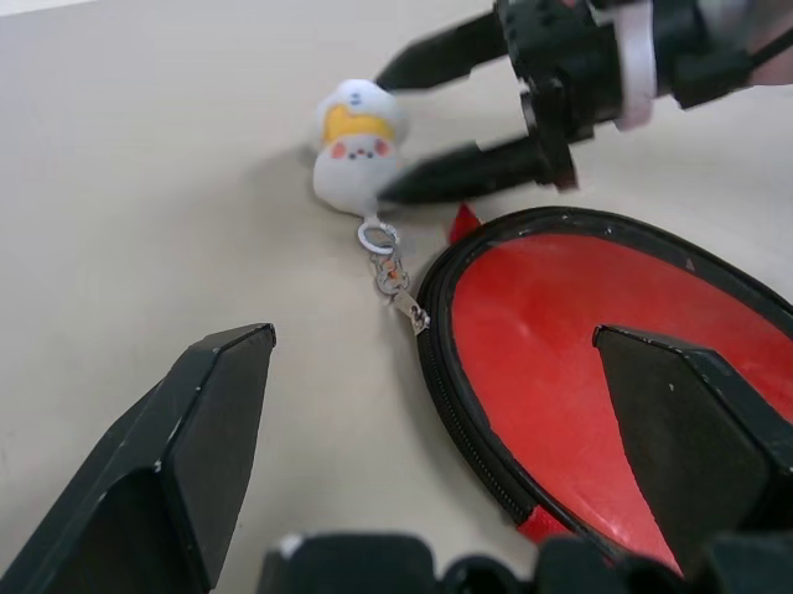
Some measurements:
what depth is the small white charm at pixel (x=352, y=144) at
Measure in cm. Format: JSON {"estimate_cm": 24.2}
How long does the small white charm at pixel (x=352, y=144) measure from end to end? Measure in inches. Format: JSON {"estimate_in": 2.9}
